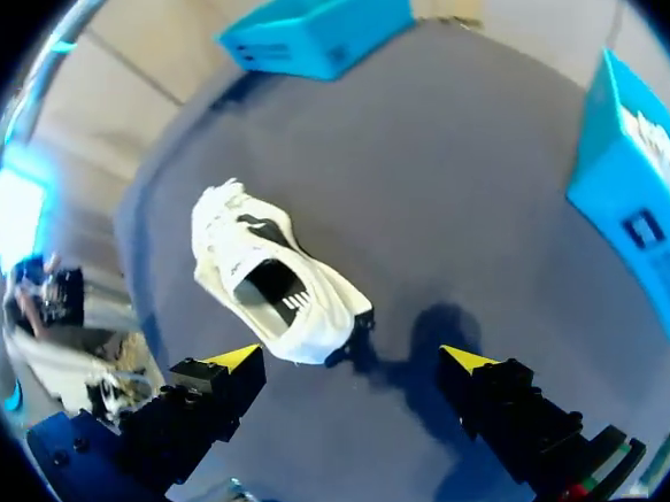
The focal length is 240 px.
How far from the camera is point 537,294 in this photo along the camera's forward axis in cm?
19.0

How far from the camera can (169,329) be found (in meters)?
0.35

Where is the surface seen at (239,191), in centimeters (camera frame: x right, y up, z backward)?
(-12.0, 7.5, -28.1)

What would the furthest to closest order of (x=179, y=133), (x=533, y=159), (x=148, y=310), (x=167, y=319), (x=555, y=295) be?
(x=179, y=133), (x=148, y=310), (x=167, y=319), (x=533, y=159), (x=555, y=295)

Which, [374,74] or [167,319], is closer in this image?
[374,74]

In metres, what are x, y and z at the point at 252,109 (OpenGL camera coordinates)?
(-0.173, 0.290, -0.415)

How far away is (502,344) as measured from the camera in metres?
0.19

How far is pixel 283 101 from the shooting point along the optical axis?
387 mm

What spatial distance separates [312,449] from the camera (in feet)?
0.74

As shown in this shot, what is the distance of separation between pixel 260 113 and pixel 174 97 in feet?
3.97

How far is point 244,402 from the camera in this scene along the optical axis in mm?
86

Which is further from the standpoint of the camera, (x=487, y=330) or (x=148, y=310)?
(x=148, y=310)

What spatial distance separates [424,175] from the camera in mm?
265

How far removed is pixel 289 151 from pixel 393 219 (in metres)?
0.20

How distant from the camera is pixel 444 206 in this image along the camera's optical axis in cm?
24.9

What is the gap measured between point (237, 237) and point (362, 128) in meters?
0.23

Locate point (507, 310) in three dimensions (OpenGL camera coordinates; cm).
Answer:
(17.8, -6.1, -19.9)

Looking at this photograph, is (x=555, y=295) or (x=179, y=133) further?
(x=179, y=133)

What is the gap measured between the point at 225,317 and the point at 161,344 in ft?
0.68

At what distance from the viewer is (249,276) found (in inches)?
10.35

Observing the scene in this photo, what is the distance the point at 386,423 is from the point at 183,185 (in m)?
0.55

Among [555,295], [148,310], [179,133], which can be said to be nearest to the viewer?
[555,295]

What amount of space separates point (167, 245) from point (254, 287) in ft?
0.98
